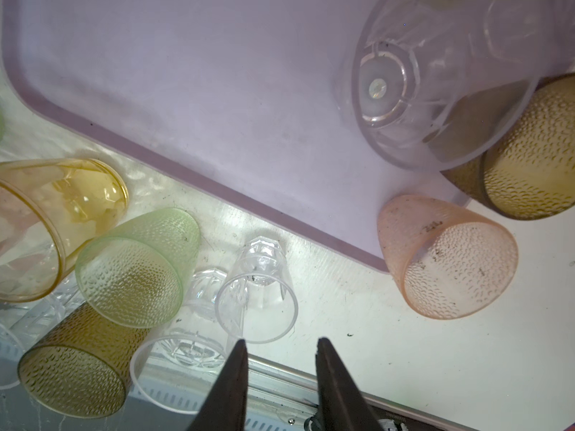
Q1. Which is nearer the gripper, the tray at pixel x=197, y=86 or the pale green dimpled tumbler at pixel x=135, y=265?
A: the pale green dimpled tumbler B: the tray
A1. A: the pale green dimpled tumbler

